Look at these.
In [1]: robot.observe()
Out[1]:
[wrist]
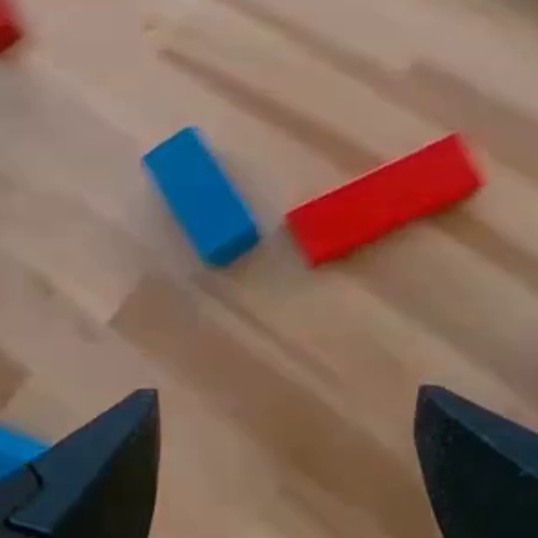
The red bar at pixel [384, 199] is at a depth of 28.1 cm.
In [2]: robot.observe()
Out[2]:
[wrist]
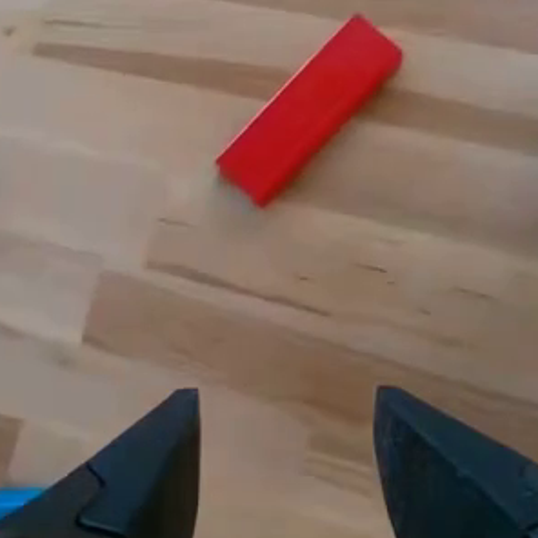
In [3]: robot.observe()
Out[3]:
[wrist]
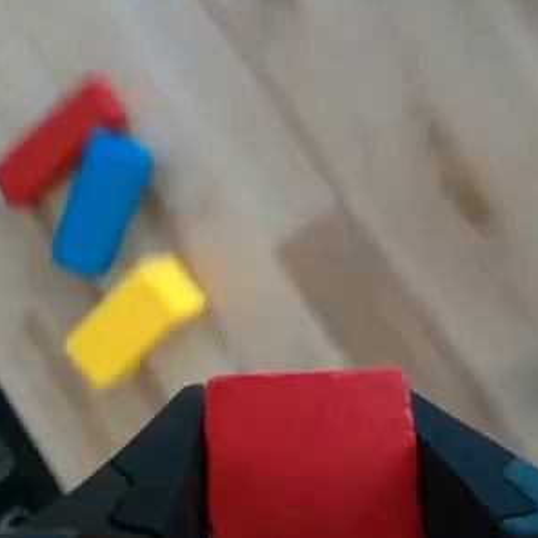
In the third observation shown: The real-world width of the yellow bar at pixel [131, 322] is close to 3.2 cm.
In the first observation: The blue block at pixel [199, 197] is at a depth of 27.9 cm.
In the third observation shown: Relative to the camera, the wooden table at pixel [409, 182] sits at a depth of 24.3 cm.
